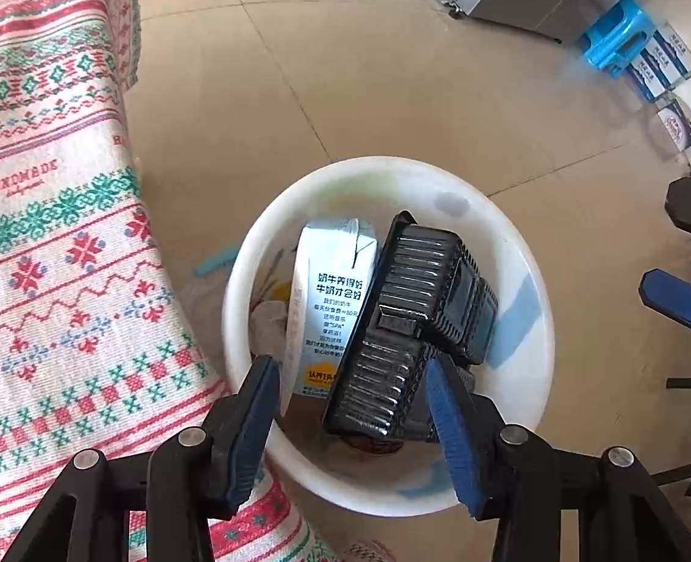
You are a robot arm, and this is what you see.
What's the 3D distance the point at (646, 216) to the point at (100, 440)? About 1.540 m.
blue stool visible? Yes.
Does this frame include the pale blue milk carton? Yes.
